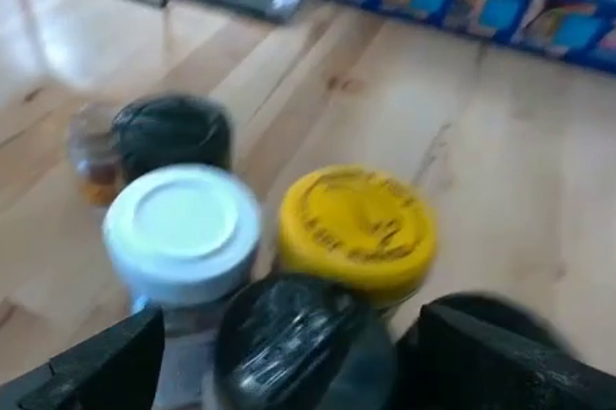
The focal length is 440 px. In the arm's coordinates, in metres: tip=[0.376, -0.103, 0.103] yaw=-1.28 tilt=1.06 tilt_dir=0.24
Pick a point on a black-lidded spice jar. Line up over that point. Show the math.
Black-lidded spice jar: at (300, 357)
Going straight down, the gripper lands at: (284, 331)
Offset right in the picture ≈ 0.004 m
Offset up in the picture ≈ -0.007 m
Picture right, in the arm's axes = (cos(yaw), sin(yaw)) = (cos(-1.28), sin(-1.28)) = (0.287, -0.958)
Picture up, in the arm's axes = (-sin(yaw), cos(yaw)) = (0.958, 0.287)
Move = offset right × picture right + offset up × picture up = 0.004 × (0.287, -0.958) + (-0.007) × (0.958, 0.287) = (-0.006, -0.006) m
Target = tip + move = (0.376, -0.103) + (-0.006, -0.006) = (0.370, -0.109) m
Distance to move = √((-0.006)² + (-0.006)²) = 0.008 m
Lined up before moving (within 0.02 m)? 0.008 < 0.02, so yes
